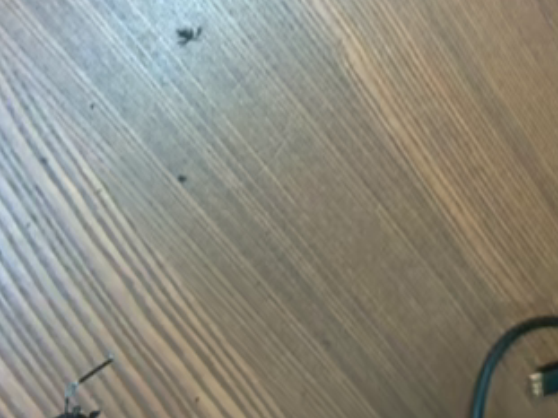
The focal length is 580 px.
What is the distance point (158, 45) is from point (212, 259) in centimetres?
10.1

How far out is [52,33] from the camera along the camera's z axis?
28.5cm

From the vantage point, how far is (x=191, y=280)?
11.15 inches

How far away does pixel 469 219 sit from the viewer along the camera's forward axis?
0.918ft

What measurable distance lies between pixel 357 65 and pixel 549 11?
10.2 centimetres

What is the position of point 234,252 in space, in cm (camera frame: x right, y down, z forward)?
(-2.0, 2.1, 28.3)

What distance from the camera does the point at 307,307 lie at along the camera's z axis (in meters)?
0.28

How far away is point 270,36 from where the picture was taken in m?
0.28

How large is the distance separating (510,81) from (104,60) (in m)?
0.19

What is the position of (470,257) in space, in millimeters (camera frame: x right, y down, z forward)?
(96, 24, 280)

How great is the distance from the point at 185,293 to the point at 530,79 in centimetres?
19.9

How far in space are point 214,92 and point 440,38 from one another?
0.366 feet

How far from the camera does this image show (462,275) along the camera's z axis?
0.918ft

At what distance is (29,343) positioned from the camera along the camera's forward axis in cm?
28.5

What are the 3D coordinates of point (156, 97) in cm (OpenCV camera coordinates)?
(-5.4, -5.0, 28.4)

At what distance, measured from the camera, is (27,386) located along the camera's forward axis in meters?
0.28

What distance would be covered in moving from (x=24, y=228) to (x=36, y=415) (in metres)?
0.09

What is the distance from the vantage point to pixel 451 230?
0.919ft
